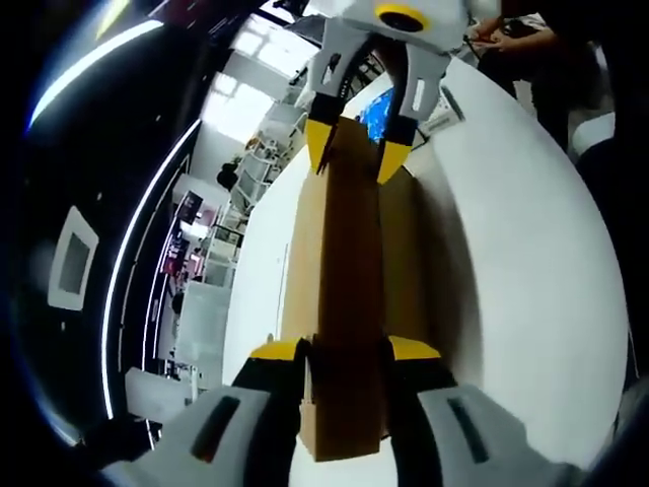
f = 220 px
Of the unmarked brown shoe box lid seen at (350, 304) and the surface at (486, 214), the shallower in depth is the unmarked brown shoe box lid seen at (350, 304).
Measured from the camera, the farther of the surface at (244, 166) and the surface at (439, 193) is the surface at (244, 166).
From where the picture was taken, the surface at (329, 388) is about 4 inches away.
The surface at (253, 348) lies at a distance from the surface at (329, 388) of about 22 inches.
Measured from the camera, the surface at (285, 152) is 165 inches away.
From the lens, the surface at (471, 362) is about 6 inches away.
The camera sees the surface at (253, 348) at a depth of 21 inches.
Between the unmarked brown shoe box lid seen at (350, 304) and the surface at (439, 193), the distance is 8 inches.
